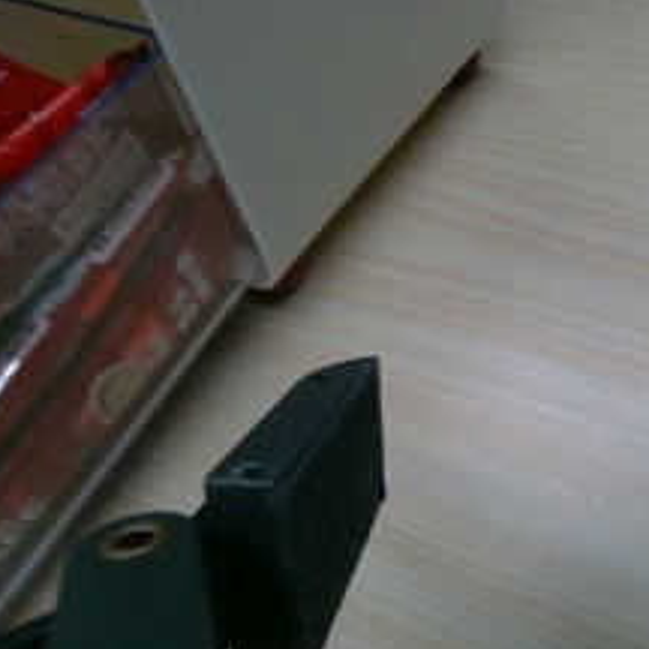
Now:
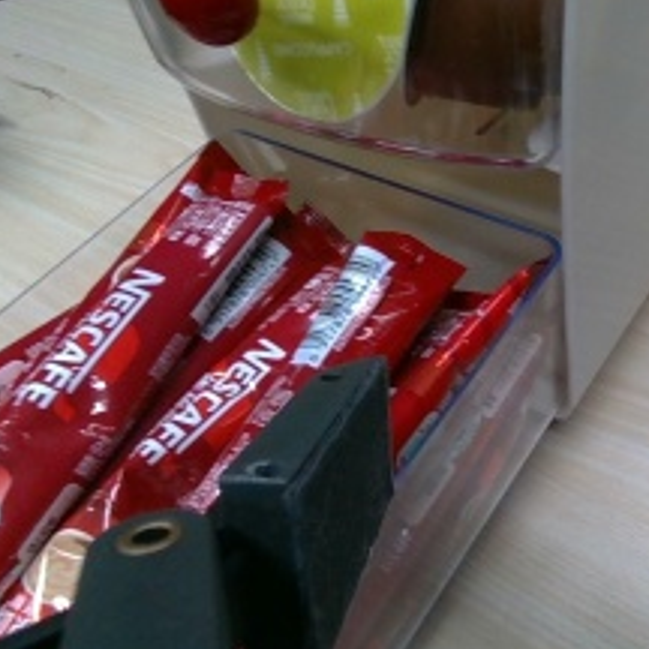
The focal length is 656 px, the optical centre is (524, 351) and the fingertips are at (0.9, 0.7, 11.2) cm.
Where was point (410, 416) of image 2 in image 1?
out of view
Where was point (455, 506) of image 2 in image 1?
[74, 373]
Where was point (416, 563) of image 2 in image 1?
[13, 429]
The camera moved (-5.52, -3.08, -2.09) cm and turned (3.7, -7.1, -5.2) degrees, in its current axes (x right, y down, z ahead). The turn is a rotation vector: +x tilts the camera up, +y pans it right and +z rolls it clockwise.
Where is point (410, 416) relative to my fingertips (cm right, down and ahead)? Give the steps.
Match in image 1: out of view, so can't triangulate
Depth ≈ 13.2 cm
Right of the camera = (x − centre x) × depth / focal length = (410 − 524) × 13.2 / 656 = -2.3 cm
Down from the camera = (y − centre y) × depth / focal length = (416 − 351) × 13.2 / 656 = 1.3 cm
Offset = (right, down, depth) − fingertips = (-2.3, 1.3, 13.2) − (0.9, 0.7, 11.2) = (-3.2, 0.6, 2.0) cm
Would closing now pinch that exact spot? no
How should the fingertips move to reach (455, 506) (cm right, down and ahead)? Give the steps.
Match in image 1: (74, 373)
Lens distortion: small
With the camera's turn undone = (74, 373) rotated by (-3.7, 7.1, 5.2) degrees = (182, 378)
Disparity in x = 182 − 455 = -273 px
Pixels from centre = 182 − 524 = -342 px
Depth = (focal length × move right − pixels from centre × move ahead) / disparity = (656 × (-5.52) − (-342) × (-2.09)) / (-273) = (-3621.12 − 714.78) / (-273) = -4335.9 / (-273) = 15.9 cm
Right of the camera = (x − centre x) × depth / focal length = (455 − 524) × 15.9 / 656 = -1.7 cm
Down from the camera = (y − centre y) × depth / focal length = (506 − 351) × 15.9 / 656 = 3.8 cm
Offset = (right, down, depth) − fingertips = (-1.7, 3.8, 15.9) − (0.9, 0.7, 11.2) = (-2.6, 3.1, 4.7) cm
Would closing now pinch that exact spot? no
